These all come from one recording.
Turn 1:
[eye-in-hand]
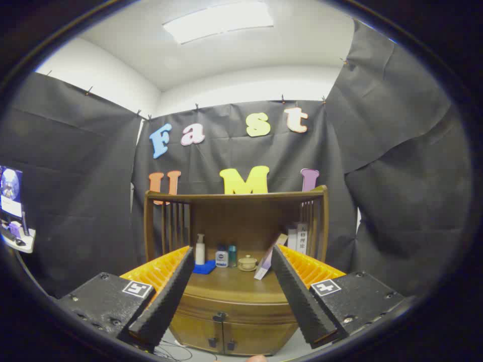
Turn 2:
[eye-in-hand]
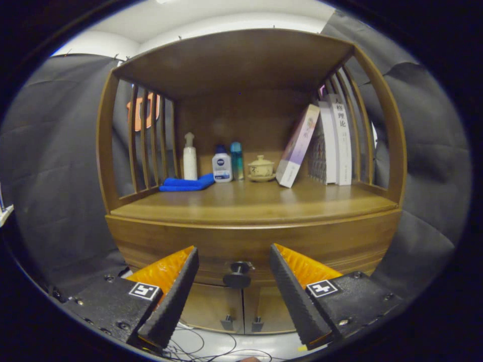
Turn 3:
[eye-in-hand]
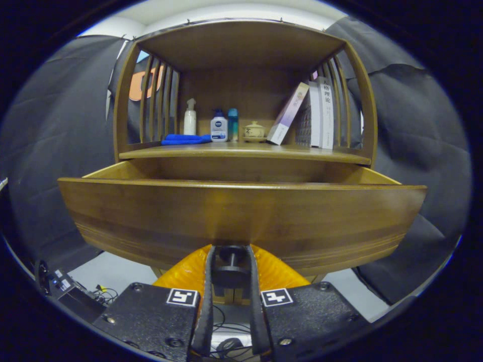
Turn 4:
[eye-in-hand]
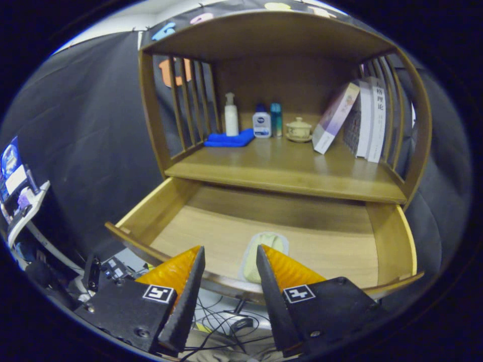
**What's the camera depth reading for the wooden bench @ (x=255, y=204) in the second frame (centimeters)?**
27.7

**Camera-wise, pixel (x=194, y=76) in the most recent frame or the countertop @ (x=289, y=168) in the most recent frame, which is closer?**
countertop @ (x=289, y=168) in the most recent frame

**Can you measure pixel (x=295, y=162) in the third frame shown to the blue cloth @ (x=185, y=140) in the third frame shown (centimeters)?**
33.0

